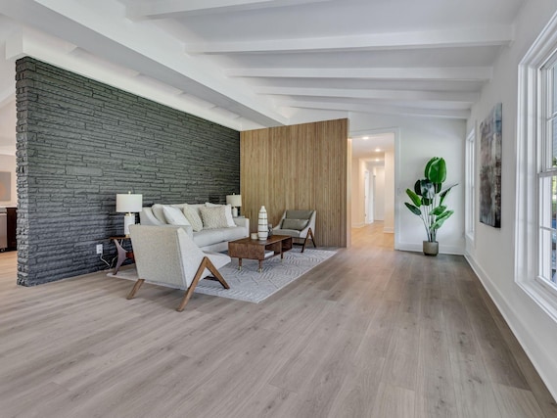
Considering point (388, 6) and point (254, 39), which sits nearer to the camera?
point (388, 6)

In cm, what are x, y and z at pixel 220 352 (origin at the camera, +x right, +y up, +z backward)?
(-40, -99, -206)

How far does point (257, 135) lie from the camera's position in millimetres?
7198

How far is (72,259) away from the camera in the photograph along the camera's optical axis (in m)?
4.05

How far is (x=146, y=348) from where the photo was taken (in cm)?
214

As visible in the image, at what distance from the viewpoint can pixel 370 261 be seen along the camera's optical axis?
4963mm

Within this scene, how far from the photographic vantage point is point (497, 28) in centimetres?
256

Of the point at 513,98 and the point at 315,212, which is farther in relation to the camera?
the point at 315,212

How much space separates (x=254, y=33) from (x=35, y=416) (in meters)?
3.55

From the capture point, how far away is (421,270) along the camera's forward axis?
171 inches

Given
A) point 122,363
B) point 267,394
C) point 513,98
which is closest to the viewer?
point 267,394

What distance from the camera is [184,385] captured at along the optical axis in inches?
67.4

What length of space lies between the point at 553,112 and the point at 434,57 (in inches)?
60.8

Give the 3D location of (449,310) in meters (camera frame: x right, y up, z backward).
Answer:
(1.61, -0.96, -2.79)

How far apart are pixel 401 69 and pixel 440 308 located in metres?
2.74

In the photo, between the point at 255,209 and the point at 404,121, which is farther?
the point at 255,209

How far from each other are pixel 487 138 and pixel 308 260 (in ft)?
9.67

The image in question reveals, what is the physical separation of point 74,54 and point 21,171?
1631mm

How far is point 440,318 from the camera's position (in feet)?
8.57

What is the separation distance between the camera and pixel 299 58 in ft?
12.2

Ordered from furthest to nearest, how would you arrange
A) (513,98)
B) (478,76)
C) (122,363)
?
1. (478,76)
2. (513,98)
3. (122,363)

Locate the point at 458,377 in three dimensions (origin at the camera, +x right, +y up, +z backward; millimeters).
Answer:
(1063, -994, -1755)

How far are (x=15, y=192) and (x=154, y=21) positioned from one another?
24.2ft
